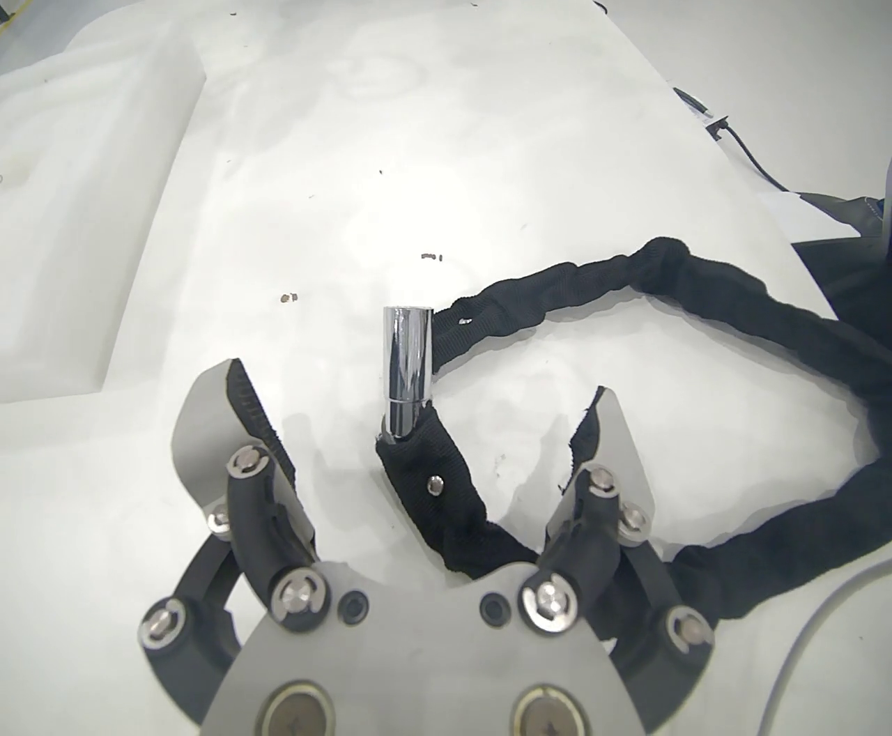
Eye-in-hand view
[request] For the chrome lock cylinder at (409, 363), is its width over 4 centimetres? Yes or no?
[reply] No
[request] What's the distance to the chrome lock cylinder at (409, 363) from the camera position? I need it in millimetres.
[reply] The chrome lock cylinder at (409, 363) sits about 120 millimetres away.
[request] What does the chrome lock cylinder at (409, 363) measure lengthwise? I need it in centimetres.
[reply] around 4.7 centimetres
